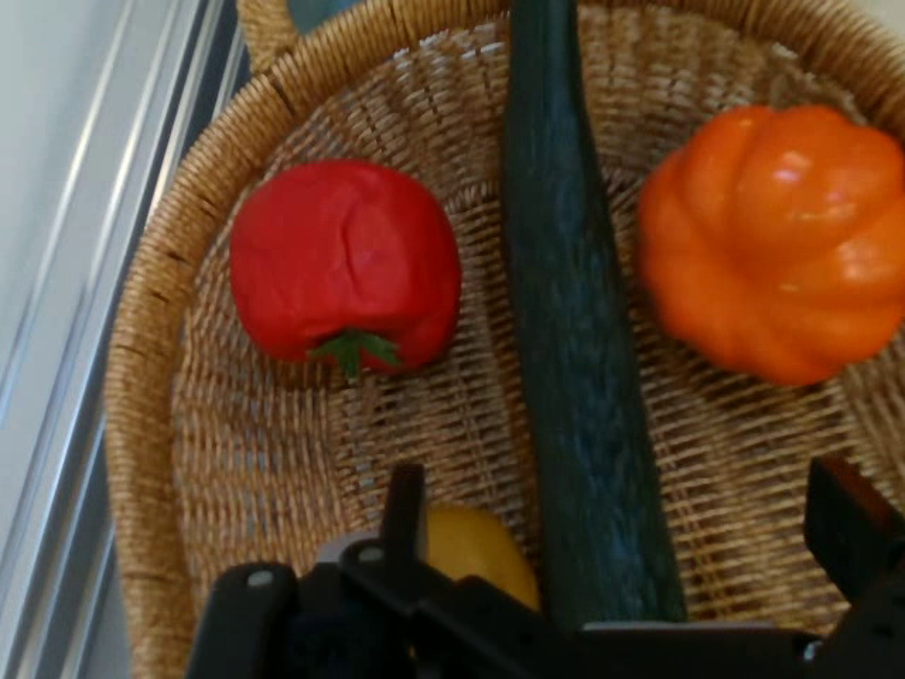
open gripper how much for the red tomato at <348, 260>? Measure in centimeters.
Roughly 7.5 centimeters.
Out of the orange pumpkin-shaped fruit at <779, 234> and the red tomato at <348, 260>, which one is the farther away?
Looks like the red tomato.
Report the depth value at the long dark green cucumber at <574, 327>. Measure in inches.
Looks like 9.8 inches.
